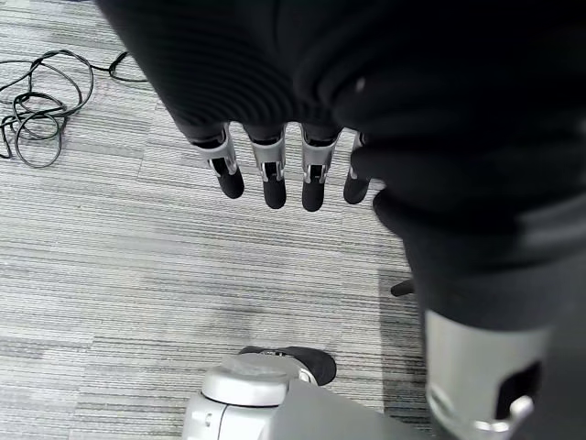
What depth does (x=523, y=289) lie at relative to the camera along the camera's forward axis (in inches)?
2.38

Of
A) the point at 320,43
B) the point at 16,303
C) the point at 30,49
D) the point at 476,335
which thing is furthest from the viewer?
the point at 30,49

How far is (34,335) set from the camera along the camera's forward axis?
19.59 inches

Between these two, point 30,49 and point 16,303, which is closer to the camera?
point 16,303

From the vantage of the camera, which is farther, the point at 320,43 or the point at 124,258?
the point at 124,258

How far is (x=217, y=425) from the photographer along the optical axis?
8.43 inches

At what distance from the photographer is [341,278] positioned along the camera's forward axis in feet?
1.98

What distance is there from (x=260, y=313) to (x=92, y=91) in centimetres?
60.2

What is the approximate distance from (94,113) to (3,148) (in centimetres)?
21.0

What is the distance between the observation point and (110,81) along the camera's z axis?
2.089ft

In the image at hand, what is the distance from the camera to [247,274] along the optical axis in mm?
576

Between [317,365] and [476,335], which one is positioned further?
[317,365]

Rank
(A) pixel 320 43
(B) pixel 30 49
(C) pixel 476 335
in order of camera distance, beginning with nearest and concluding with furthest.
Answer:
(A) pixel 320 43, (C) pixel 476 335, (B) pixel 30 49

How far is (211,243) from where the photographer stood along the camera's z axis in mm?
580

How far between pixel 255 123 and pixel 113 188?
0.62 meters

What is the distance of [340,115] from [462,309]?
0.06 meters

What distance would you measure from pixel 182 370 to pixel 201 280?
0.16 meters

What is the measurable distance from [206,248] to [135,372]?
24.9 centimetres

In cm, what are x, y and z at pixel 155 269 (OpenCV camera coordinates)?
(-27.8, 6.3, 55.3)

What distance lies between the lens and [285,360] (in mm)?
297

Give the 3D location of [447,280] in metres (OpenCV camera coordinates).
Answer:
(0.035, 0.011, 0.067)

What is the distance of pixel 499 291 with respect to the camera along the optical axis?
0.204 feet

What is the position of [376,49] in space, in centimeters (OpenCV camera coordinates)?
(1.4, -3.3, 5.1)
